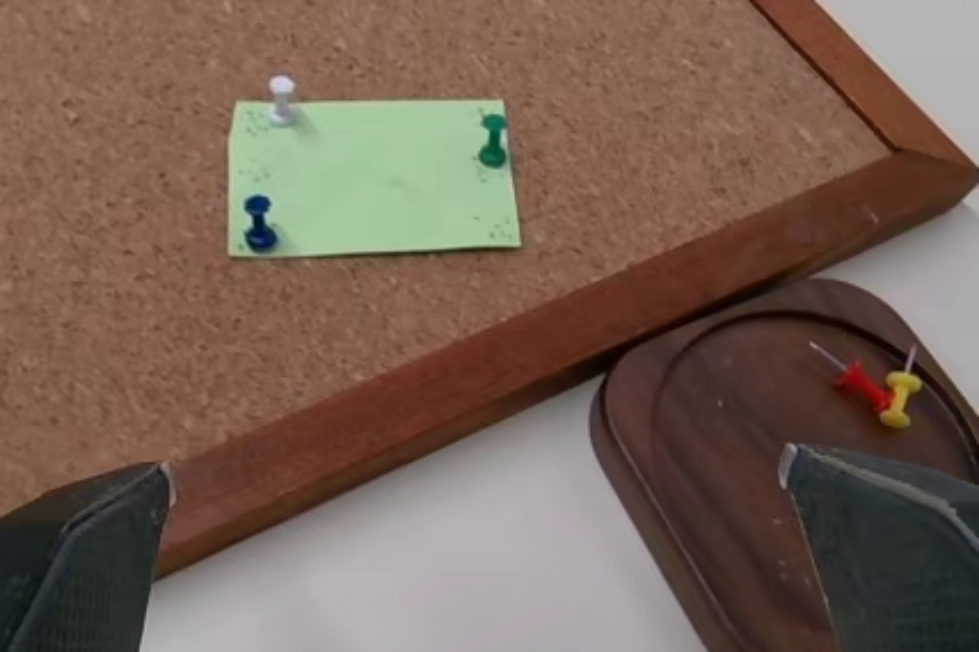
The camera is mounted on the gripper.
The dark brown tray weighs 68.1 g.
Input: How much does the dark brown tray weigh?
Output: 68.1 g
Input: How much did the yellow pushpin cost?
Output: can't tell from the photo
Input: Of the green note seen at (371, 175) and the dark brown tray seen at (751, 527), which one is farther from the camera?
Output: the green note
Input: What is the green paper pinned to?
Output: a cork board
Input: Tell me the actual length of the green note seen at (371, 175).
Output: 7.4 centimeters
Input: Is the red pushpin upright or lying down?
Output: lying down
